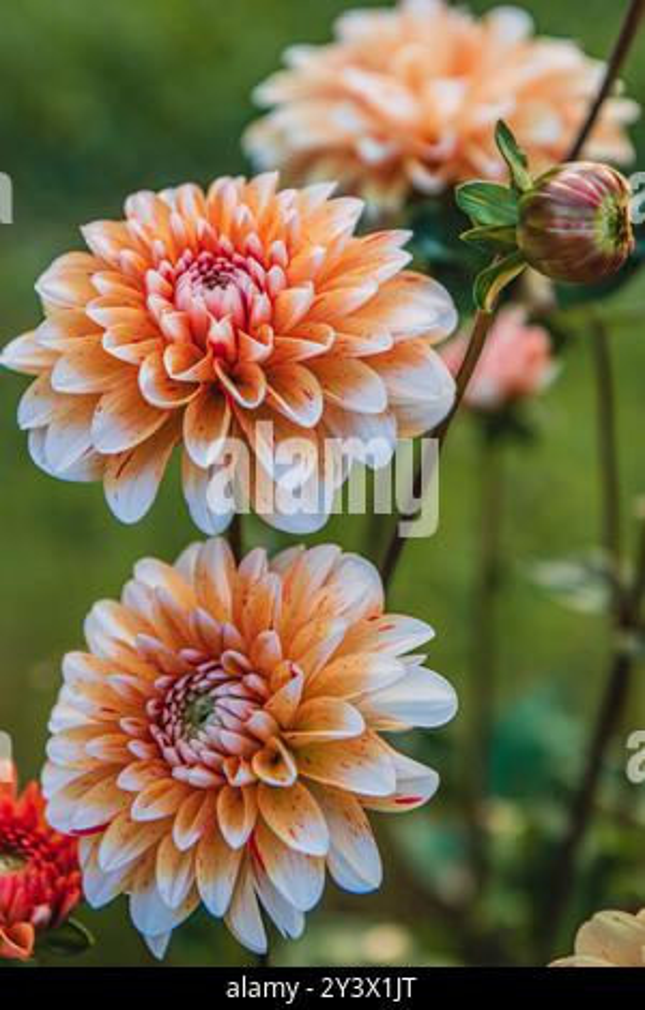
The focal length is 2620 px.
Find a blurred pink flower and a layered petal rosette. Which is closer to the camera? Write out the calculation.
Blurred pink flower: pixel (506, 362), depth ≈ 93.7 cm
Layered petal rosette: pixel (237, 738), depth ≈ 61.5 cm
Comparison: 61.5 < 93.7
Closer: layered petal rosette
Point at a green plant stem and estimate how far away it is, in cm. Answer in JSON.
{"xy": [482, 654], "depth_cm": 97.6}
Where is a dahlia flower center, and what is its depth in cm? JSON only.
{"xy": [207, 718], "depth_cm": 62.1}
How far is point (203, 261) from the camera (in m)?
0.642
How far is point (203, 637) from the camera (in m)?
0.634
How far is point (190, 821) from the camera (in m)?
0.613
